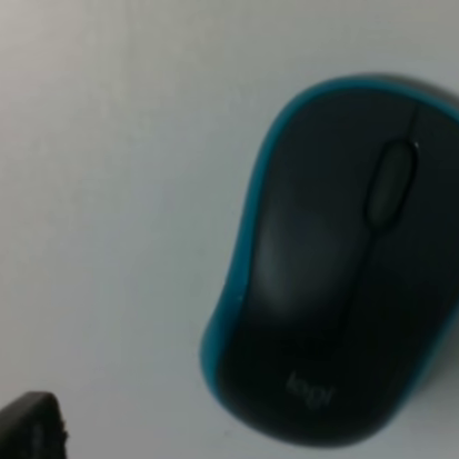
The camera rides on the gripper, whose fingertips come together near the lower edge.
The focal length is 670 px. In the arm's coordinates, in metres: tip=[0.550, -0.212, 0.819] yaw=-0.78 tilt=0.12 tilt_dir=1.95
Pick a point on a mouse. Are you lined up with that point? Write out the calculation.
Mouse: at (370, 216)
Where the gripper would land: (330, 350)
Error right in the image ≈ 0.009 m
Error up in the image ≈ 0.031 m
Image right, in the arm's axes = (cos(yaw), sin(yaw)) = (cos(-0.78), sin(-0.78)) = (0.711, -0.703)
Image up, in the arm's axes = (-sin(yaw), cos(yaw)) = (0.703, 0.711)
Move = error right * image right + error up * image up = 0.009 * (0.711, -0.703) + 0.031 * (0.703, 0.711) = (0.028, 0.016) m
Target = tip + move = (0.550, -0.212) + (0.028, 0.016) = (0.578, -0.196) m
Distance to move = sqrt(0.028^2 + 0.016^2) = 0.032 m
Lined up (within 0.02 m)? 0.032 >= 0.02, so no
